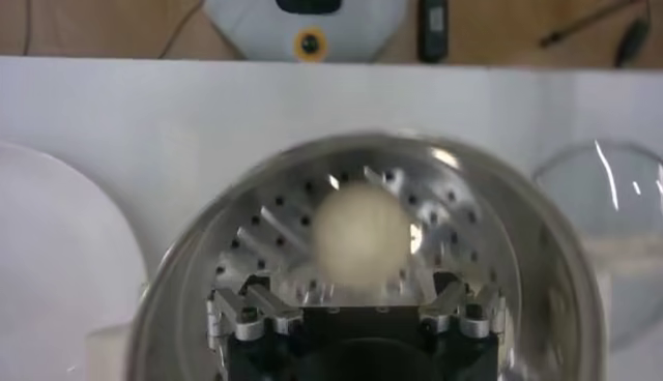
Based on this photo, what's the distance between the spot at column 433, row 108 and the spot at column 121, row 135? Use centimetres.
A string stretched from the spot at column 433, row 108 to the spot at column 121, row 135 would measure 36.0 cm.
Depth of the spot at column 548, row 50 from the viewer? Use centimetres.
In this image, the depth of the spot at column 548, row 50 is roughly 121.4 cm.
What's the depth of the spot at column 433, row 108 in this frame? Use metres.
The spot at column 433, row 108 has a depth from the camera of 0.415 m.
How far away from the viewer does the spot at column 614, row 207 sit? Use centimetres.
The camera is separated from the spot at column 614, row 207 by 46.2 cm.
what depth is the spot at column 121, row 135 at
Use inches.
Looking through the camera, the spot at column 121, row 135 is about 14.7 in away.
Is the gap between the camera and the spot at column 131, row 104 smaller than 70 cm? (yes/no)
yes
